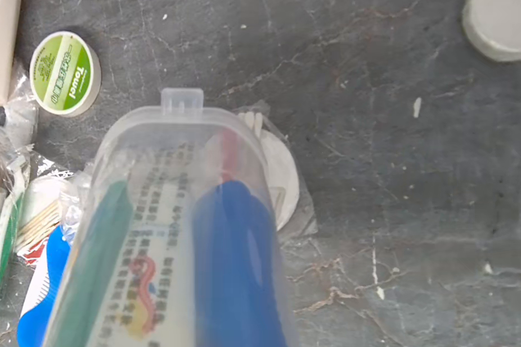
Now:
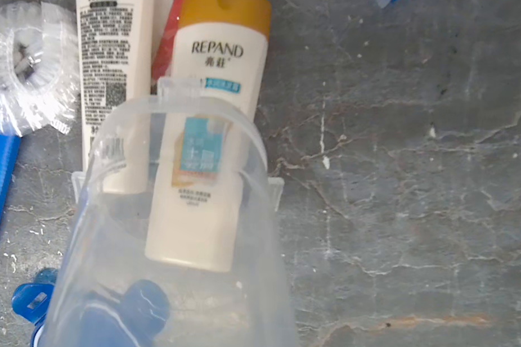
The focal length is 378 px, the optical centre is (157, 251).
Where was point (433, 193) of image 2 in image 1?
[497, 327]
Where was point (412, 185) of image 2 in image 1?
[474, 319]
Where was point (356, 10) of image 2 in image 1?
[399, 158]
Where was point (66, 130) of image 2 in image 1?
hidden
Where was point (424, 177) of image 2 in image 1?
[485, 311]
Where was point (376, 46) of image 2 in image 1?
[421, 189]
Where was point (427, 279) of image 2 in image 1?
out of view
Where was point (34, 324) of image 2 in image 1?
out of view
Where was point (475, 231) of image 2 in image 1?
out of view
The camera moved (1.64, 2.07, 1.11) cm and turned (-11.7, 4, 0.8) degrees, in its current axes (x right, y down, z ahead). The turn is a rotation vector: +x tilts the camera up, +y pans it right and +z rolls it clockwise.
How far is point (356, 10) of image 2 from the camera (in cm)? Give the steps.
Same point in image 1: (399, 158)
Lens distortion: small, but non-square pixels can throw off triangulation
Depth ≈ 17.8 cm
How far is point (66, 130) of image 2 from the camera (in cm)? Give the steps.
Same point in image 1: hidden, so can't triangulate
Depth ≈ 22.1 cm
